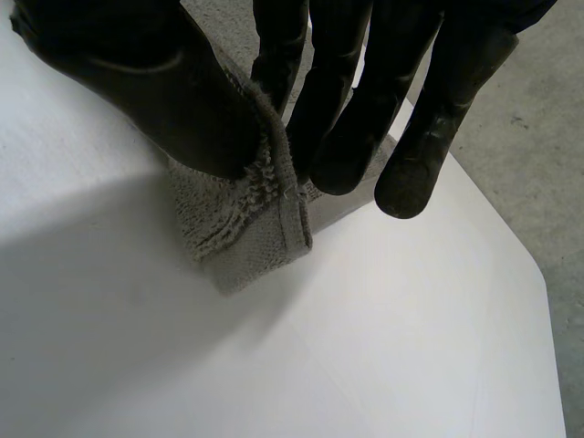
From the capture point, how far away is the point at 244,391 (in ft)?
0.498

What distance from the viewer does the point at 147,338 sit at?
0.138m

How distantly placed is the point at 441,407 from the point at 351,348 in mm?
84

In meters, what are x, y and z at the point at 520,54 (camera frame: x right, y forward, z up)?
(0.343, 0.526, 0.239)

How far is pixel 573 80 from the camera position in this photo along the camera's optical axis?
0.506 meters

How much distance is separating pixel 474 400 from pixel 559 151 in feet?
1.493

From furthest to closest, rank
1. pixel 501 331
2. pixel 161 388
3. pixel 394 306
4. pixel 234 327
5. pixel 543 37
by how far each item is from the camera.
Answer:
pixel 543 37
pixel 501 331
pixel 394 306
pixel 234 327
pixel 161 388

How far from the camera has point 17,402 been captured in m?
0.108

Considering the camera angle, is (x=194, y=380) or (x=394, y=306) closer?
(x=194, y=380)

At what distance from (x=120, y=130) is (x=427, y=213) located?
315 mm

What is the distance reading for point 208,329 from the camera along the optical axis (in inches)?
6.13

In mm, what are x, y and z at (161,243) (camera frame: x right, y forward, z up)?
(-57, 162, -12)

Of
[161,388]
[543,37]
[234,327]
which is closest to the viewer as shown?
[161,388]

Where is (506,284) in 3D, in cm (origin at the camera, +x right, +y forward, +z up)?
(26.9, 44.0, -8.4)

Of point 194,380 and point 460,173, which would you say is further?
point 460,173

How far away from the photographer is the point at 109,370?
0.125m

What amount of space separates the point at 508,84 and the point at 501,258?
272mm

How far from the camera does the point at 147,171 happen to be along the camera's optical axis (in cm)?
17.7

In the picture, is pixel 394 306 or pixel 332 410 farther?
pixel 394 306

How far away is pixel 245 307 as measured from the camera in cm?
17.4

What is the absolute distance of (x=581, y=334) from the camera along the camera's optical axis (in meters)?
0.609

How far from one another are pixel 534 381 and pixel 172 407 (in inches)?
14.71

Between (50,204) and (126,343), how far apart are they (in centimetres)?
6.2
